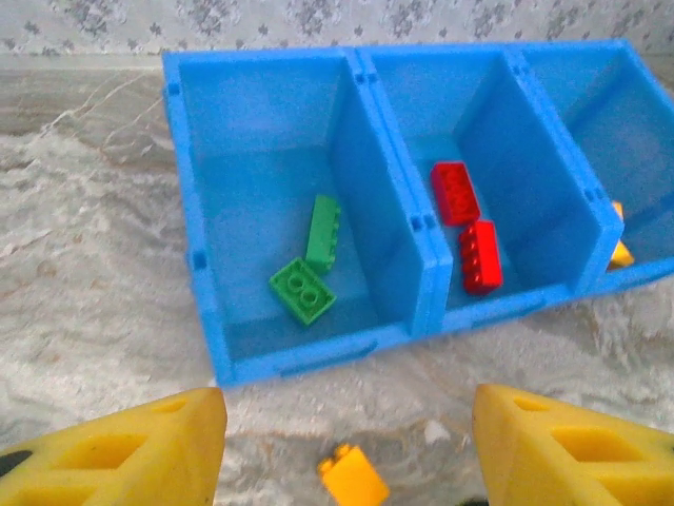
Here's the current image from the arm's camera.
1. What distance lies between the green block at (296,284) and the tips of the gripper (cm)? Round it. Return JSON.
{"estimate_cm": 26}
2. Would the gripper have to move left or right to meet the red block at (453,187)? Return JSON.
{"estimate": "right"}
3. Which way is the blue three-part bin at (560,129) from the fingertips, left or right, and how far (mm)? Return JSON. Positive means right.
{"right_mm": 180}
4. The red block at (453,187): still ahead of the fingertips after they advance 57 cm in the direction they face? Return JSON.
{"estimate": false}
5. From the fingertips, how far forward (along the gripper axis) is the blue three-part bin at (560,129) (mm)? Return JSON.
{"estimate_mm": 291}
